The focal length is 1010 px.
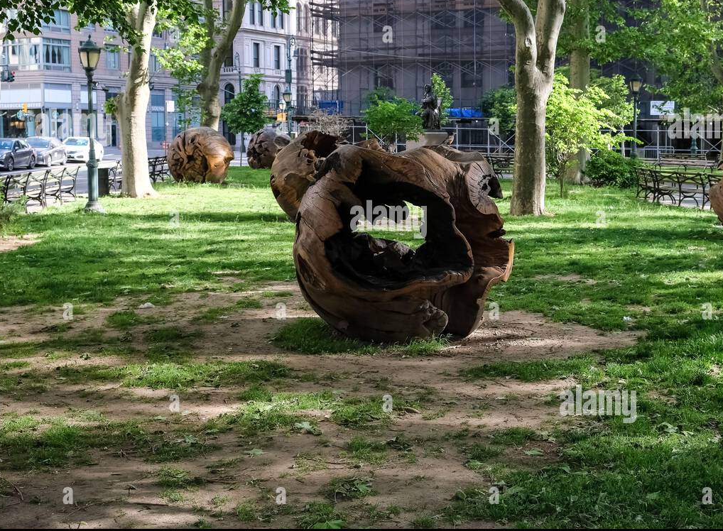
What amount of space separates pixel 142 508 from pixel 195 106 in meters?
41.6

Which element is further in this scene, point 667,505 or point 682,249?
point 682,249

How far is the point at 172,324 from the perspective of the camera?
10156 millimetres

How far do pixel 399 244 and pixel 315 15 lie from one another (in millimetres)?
56685

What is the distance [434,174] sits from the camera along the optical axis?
9015 millimetres

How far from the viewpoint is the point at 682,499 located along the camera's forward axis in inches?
202

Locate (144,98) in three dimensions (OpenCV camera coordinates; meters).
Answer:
(-5.27, -4.07, 24.74)

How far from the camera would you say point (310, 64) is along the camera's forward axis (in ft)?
219

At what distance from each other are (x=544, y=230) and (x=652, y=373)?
400 inches

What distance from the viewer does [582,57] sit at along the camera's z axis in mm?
29622

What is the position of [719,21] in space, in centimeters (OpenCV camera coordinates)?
(1206, -821, 3371)

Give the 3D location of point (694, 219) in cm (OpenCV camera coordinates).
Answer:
(646, -90, 1947)

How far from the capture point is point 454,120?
181 ft

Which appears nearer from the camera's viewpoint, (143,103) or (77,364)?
(77,364)

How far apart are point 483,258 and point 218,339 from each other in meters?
2.55

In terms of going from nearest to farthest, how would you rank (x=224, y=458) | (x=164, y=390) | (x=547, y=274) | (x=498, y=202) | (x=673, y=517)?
1. (x=673, y=517)
2. (x=224, y=458)
3. (x=164, y=390)
4. (x=547, y=274)
5. (x=498, y=202)

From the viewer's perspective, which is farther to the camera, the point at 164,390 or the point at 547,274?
the point at 547,274

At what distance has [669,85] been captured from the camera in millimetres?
37747

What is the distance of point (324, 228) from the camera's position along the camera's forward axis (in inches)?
334

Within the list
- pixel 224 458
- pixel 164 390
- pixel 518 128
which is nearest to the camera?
pixel 224 458

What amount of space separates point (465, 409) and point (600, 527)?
2.20 metres

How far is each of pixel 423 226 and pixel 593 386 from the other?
2.67m

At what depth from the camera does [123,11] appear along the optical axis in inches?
490
